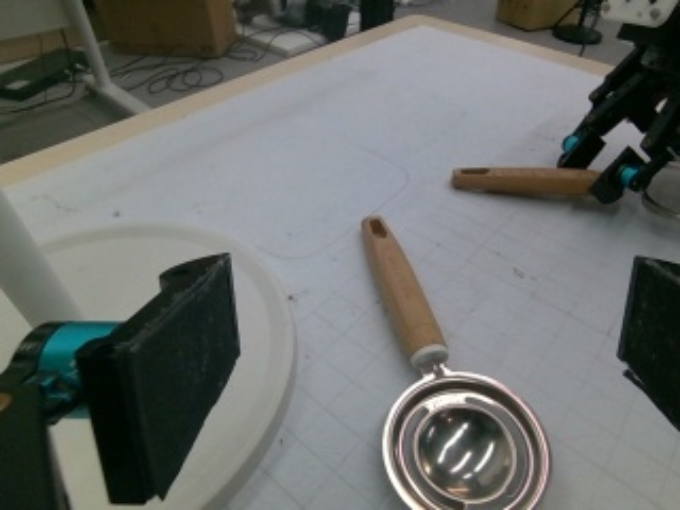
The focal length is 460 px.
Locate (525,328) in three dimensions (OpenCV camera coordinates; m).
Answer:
(0.109, 0.043, 0.260)

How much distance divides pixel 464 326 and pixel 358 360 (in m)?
0.066

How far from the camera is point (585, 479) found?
7.83 inches

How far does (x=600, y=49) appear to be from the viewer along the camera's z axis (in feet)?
7.991

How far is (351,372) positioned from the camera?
0.800 ft

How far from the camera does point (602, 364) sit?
0.241m

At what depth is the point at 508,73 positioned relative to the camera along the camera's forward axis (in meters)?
0.538

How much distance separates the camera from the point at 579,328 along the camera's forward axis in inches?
10.20

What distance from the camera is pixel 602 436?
21.3 cm

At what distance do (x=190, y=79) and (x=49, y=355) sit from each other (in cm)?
224.3

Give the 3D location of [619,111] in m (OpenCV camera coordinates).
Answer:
(0.214, -0.110, 0.333)

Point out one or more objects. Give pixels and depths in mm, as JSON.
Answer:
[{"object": "handle", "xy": [521, 181], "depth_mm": 343}, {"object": "steel egg separator", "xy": [464, 440], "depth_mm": 206}]

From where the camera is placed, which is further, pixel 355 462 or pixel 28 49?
pixel 28 49

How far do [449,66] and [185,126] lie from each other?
31.6cm

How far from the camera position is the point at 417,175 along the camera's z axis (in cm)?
37.7

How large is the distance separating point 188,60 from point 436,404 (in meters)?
2.384

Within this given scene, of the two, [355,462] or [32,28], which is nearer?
[355,462]

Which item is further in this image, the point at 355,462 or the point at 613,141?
the point at 613,141
